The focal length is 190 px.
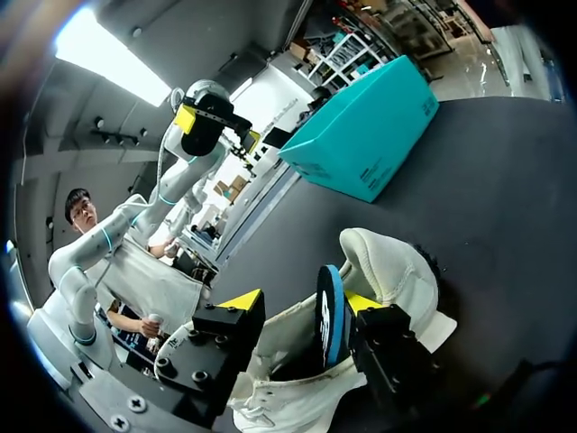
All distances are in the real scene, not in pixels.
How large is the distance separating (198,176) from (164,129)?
471.8 cm

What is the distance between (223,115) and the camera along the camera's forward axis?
0.840 ft

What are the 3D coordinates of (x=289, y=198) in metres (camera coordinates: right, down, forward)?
(-0.047, -0.086, 0.675)

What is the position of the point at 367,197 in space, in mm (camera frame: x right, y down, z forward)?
(105, -41, 295)

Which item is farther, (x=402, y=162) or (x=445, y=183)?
(x=402, y=162)

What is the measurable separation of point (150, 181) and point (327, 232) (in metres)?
5.413

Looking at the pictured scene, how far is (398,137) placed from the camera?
0.899 feet

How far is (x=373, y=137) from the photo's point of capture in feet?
0.858

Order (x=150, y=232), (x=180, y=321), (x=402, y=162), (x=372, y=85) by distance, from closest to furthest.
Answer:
(x=372, y=85)
(x=402, y=162)
(x=150, y=232)
(x=180, y=321)

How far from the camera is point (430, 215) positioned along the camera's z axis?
19.3 cm

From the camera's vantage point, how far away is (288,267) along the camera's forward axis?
0.384 meters

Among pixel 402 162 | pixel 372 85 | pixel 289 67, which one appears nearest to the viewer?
pixel 372 85

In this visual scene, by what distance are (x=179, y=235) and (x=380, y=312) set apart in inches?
80.72

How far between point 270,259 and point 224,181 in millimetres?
4218

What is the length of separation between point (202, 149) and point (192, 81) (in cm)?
452.7

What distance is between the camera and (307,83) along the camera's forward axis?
390.7cm

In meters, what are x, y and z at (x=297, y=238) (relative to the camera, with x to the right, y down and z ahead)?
(-0.013, 0.038, 0.436)

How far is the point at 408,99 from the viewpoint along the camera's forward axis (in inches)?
10.09

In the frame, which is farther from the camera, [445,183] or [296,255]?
[296,255]

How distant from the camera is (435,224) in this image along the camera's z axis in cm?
18.0

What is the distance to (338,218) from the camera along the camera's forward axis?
1.156ft

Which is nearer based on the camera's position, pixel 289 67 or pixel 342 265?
pixel 342 265

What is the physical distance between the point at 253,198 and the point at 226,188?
3158mm
